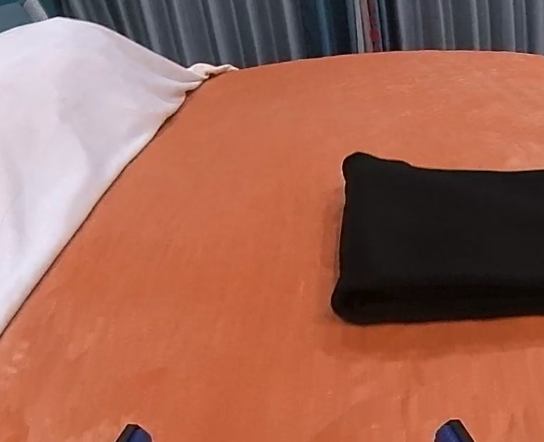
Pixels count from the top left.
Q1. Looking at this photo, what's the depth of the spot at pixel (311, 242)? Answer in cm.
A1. 47.6 cm

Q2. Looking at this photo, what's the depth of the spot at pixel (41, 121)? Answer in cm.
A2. 74.6 cm

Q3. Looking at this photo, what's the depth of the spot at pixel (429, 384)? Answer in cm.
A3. 28.1 cm

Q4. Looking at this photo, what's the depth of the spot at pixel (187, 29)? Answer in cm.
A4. 213.3 cm

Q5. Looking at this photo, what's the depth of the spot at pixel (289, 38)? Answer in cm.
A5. 205.3 cm

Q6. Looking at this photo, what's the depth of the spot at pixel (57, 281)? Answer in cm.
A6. 52.7 cm

